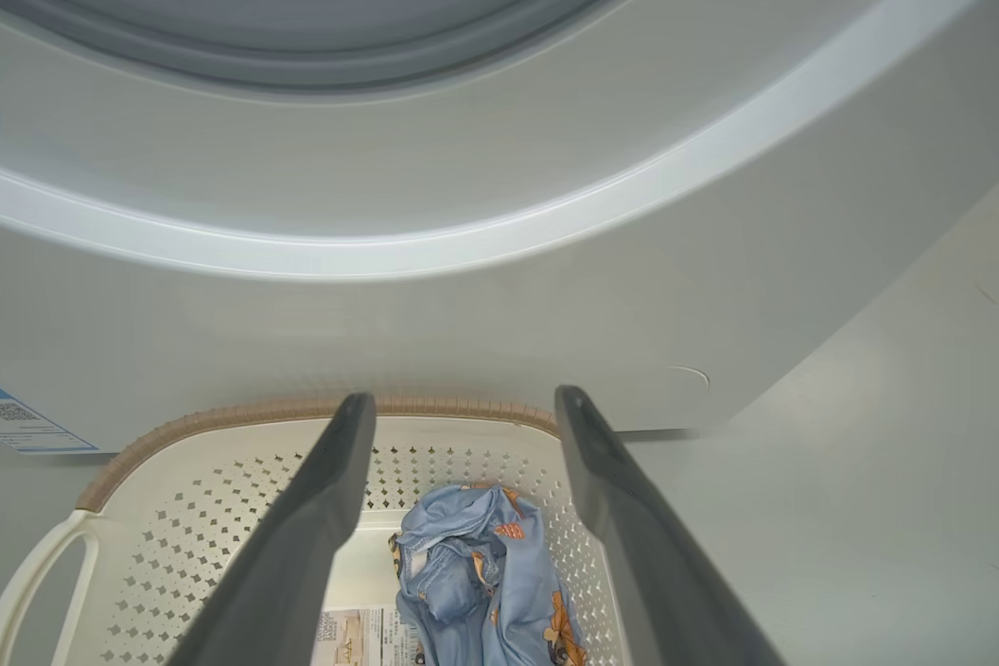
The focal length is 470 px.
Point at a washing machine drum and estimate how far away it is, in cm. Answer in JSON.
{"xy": [298, 38], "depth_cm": 15.1}
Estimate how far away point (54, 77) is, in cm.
15.8
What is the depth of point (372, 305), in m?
0.23
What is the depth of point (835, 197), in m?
0.20
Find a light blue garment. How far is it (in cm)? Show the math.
Pixel: (487, 617)
Endpoints: (400, 588), (554, 571)
Apparent size = √((554 - 400)² + (588 - 571)²) = 155 px
Physical size ≈ 9.8 cm
Depth = focal length × physical size / apparent size = 470 × 9.8 / 155 = 29.7 cm
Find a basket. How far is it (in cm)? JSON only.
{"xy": [172, 506], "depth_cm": 26.3}
